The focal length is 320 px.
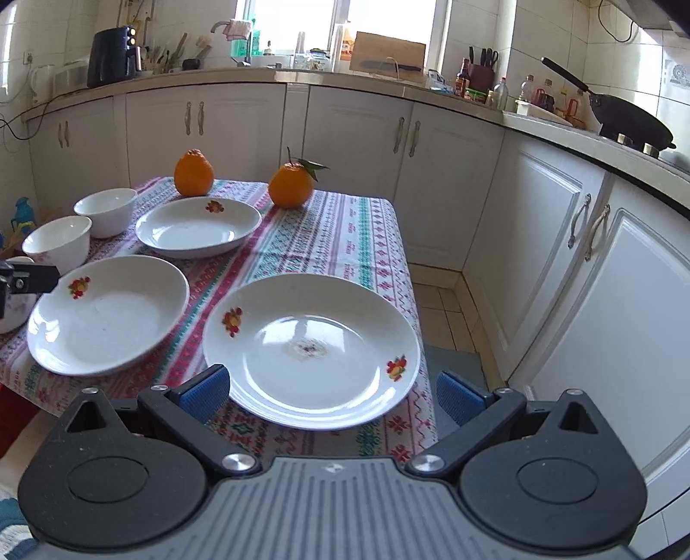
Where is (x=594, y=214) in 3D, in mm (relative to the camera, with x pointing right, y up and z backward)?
(590, 185, -533)

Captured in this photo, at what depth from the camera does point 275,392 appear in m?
0.244

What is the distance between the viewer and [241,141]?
112.3 centimetres

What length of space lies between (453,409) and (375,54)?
1.638 m

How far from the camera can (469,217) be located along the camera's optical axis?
1229 millimetres

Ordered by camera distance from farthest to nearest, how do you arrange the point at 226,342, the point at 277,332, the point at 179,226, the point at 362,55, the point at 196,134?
the point at 362,55 > the point at 196,134 > the point at 179,226 > the point at 277,332 > the point at 226,342

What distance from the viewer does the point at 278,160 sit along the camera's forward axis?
1.164 meters

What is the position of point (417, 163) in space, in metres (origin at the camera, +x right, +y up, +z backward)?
(0.318, 0.507, -1.124)

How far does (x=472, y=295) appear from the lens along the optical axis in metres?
1.250

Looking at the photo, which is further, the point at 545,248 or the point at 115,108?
the point at 115,108

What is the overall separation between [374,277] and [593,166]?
0.621 metres

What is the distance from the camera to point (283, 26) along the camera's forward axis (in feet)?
4.065

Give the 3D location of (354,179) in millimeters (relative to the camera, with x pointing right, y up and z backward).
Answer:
(80, 453, -1191)

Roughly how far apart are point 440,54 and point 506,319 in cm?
135.9

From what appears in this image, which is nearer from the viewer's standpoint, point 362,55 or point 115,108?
point 115,108

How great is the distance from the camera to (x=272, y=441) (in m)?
0.212

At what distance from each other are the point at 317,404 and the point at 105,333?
218 mm

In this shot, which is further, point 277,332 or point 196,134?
point 196,134

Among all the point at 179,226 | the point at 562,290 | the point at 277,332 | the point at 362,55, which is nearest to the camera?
the point at 277,332

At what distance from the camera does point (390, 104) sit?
100.2cm

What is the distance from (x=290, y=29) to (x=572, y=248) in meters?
1.648

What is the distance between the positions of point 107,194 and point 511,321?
1.080 meters

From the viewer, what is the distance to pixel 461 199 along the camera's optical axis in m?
1.187
